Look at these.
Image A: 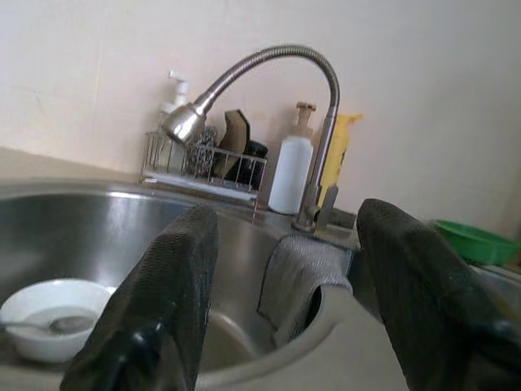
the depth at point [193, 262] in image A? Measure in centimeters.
Around 6.7 centimeters.
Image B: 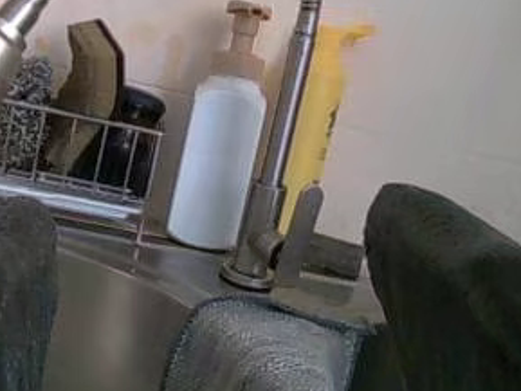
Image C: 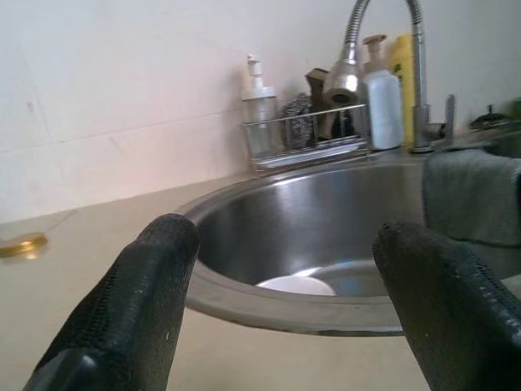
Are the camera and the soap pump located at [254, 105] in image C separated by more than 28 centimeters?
yes
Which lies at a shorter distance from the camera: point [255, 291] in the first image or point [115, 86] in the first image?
The nearer one is point [255, 291] in the first image.
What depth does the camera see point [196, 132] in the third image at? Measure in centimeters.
Somewhere near 59.2 centimeters.
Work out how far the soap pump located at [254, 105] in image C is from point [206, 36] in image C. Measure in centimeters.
Close to 14.1 centimeters.
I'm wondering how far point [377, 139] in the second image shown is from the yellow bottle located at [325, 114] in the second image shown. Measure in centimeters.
I get 7.8 centimeters.
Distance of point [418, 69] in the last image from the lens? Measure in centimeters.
Estimated at 52.4 centimeters.
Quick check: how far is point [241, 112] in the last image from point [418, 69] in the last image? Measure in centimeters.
~28.8 centimeters
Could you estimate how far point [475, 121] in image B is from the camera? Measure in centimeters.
Roughly 66.4 centimeters from the viewpoint.
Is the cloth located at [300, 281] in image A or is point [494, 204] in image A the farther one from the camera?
Farther: point [494, 204] in image A
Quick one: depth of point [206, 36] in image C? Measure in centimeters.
Around 56.6 centimeters.
